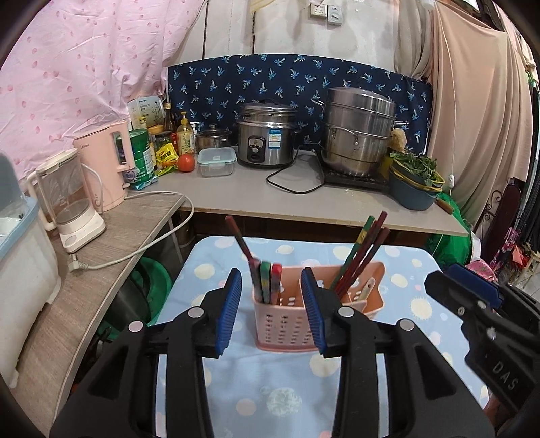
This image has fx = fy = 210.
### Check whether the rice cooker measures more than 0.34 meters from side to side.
No.

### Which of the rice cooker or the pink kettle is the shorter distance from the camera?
pink kettle

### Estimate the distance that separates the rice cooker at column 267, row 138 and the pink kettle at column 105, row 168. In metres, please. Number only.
0.573

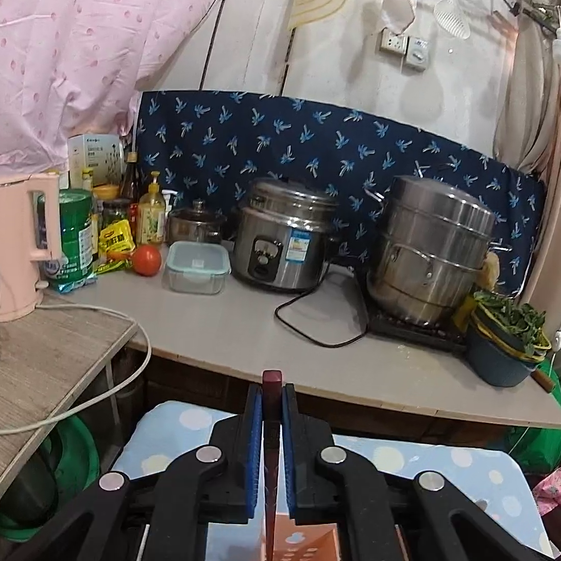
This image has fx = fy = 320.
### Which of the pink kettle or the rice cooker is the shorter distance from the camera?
pink kettle

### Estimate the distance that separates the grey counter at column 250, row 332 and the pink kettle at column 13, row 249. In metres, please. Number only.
0.472

